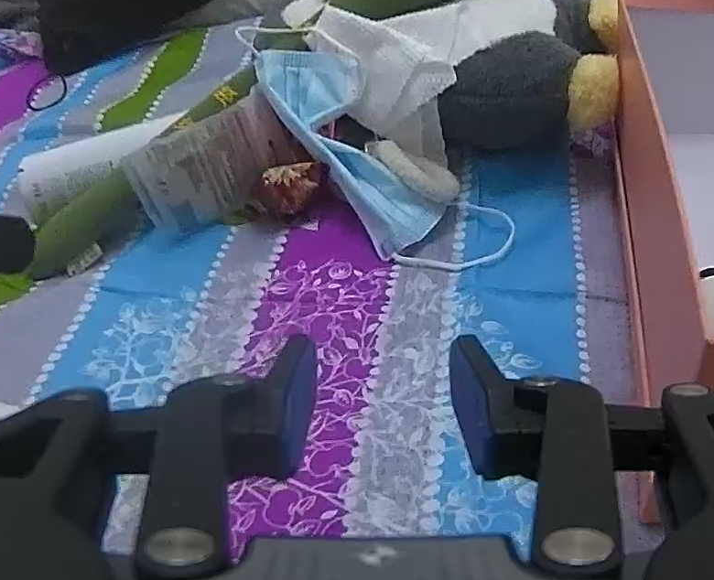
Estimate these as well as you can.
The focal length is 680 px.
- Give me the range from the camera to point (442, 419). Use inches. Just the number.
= 13.0
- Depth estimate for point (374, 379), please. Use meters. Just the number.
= 0.359
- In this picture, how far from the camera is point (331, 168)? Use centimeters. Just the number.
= 44.5
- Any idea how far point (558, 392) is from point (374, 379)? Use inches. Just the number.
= 10.5
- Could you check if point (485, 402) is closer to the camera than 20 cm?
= yep
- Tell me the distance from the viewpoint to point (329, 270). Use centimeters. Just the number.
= 42.9
